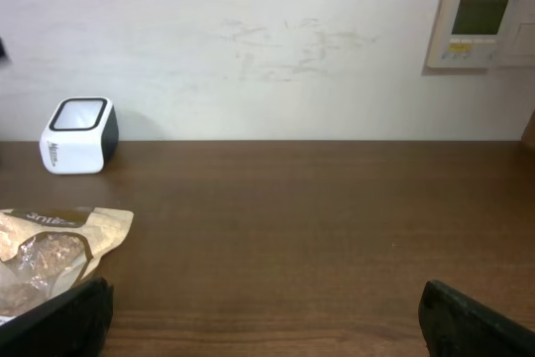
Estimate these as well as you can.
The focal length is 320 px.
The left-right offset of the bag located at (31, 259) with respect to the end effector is 21.6 centimeters left.
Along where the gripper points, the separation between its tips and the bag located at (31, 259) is 16.2 centimeters.
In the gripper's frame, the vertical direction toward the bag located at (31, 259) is down.
